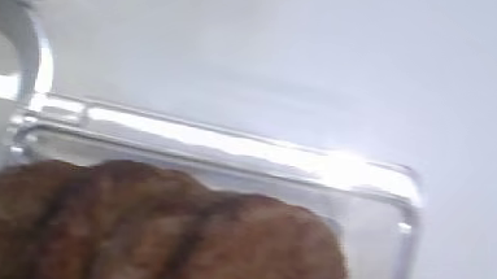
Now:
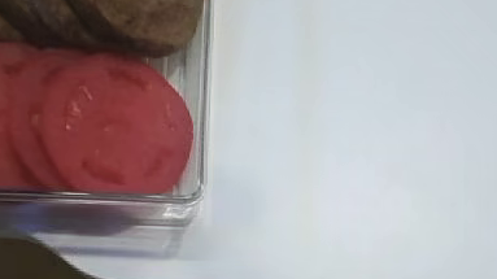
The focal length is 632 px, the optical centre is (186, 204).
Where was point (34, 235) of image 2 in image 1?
out of view
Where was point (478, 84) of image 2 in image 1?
out of view
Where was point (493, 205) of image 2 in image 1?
out of view
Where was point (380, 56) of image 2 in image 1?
out of view
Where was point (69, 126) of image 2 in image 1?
out of view
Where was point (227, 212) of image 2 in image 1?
out of view
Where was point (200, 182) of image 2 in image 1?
out of view
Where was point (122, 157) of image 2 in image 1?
out of view
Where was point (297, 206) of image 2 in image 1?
out of view
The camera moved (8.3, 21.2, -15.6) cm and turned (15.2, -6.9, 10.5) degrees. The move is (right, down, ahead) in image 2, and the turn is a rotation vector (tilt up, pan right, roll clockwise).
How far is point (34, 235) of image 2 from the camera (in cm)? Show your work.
In image 1: out of view, so can't triangulate
Depth ≈ 33.7 cm
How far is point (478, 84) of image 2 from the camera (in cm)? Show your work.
In image 1: out of view, so can't triangulate
Depth ≈ 35.0 cm
